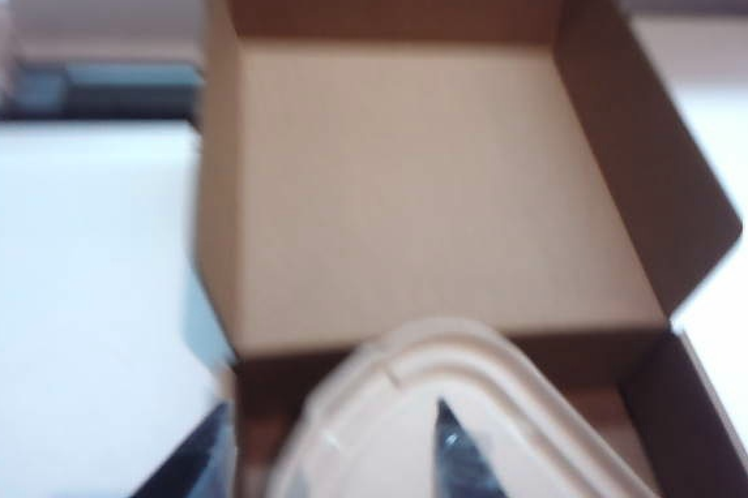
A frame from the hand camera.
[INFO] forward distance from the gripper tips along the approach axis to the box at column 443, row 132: 24 cm.
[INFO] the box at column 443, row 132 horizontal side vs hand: Right.
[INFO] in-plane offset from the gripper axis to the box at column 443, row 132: Right by 4 cm, down by 5 cm.
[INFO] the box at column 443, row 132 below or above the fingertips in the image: Above.
